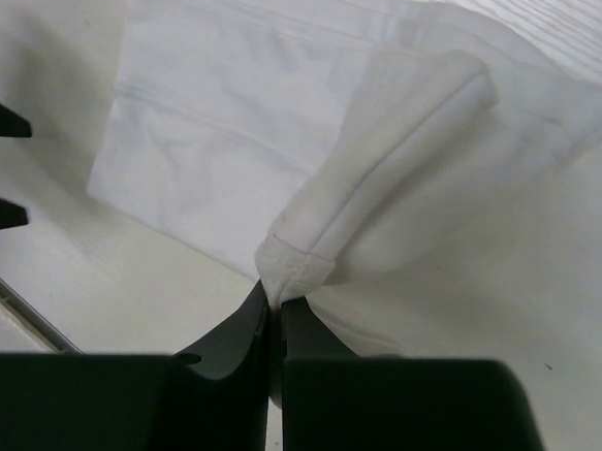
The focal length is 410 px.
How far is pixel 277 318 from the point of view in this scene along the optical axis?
106mm

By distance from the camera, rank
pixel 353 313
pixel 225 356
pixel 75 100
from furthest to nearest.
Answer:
pixel 75 100
pixel 353 313
pixel 225 356

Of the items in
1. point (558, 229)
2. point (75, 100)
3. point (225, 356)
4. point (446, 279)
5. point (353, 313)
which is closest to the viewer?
point (225, 356)

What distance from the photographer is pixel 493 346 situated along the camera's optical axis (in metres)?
0.246

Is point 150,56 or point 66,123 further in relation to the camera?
point 66,123

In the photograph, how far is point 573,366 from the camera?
231 millimetres

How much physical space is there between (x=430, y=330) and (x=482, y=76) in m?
0.153

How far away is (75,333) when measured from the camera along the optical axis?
41.5cm

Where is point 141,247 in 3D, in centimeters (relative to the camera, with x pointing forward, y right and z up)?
(33.8, -13.4, -1.8)

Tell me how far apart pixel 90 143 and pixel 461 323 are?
310 mm

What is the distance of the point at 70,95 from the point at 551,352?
385 millimetres

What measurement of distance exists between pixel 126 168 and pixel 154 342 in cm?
16.1

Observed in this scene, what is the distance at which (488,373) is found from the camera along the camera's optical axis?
1.30 inches

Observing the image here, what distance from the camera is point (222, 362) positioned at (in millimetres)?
70

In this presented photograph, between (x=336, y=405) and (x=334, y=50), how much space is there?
0.233m

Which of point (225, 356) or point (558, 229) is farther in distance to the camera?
point (558, 229)

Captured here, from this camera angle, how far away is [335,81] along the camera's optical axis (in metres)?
0.237

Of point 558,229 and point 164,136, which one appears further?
point 164,136

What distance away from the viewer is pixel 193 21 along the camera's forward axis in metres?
0.261

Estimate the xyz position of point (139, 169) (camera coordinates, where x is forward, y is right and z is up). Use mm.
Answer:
(315, -126, 43)

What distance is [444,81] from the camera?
211mm

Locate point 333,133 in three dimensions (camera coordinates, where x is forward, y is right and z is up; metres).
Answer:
(0.246, 0.019, 0.055)

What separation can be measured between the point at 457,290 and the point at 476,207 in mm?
52
